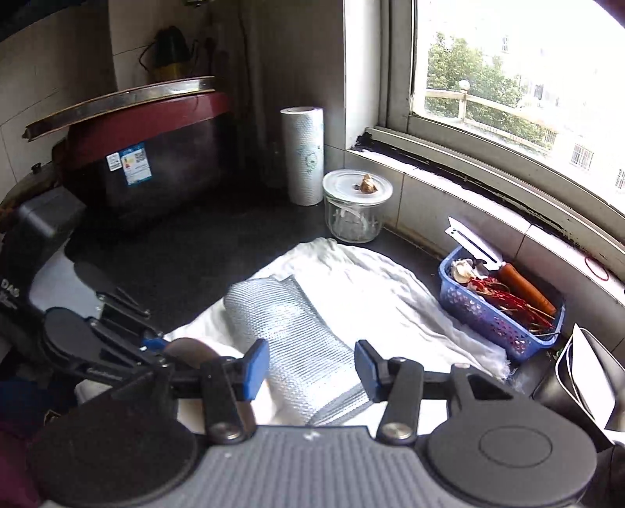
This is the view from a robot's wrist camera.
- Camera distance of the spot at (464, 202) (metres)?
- 0.341 metres
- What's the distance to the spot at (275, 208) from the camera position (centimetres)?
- 52.0 centimetres
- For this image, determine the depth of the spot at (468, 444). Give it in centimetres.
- 4.4 centimetres
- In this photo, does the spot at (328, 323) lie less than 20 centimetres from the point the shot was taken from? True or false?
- false
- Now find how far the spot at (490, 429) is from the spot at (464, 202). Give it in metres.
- 0.361 metres
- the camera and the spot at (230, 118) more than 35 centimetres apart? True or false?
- true
